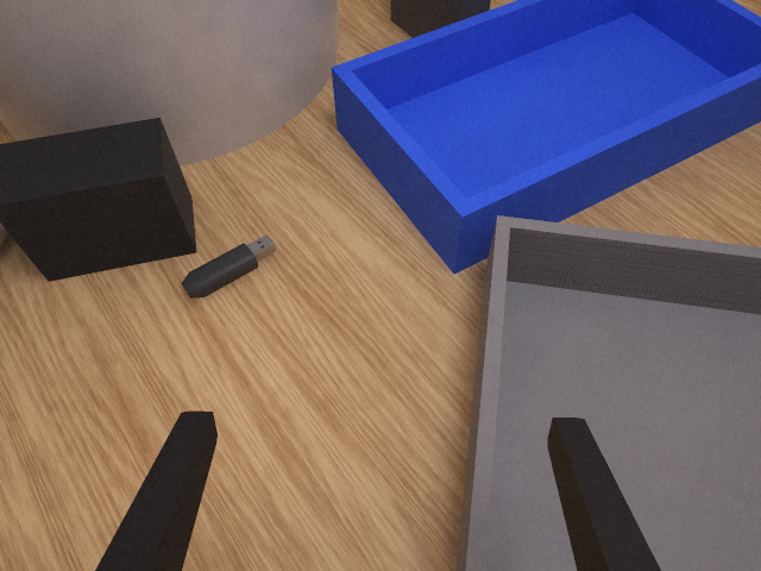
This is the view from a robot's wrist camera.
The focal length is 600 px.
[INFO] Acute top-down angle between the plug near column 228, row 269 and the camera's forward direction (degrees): 55
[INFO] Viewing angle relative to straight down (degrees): 35
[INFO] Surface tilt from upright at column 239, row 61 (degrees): 3
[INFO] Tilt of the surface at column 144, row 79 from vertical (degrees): 3
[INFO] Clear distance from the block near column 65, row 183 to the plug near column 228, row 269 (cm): 1.5
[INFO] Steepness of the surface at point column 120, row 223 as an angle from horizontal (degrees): 90
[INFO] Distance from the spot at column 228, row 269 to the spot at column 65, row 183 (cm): 7.9
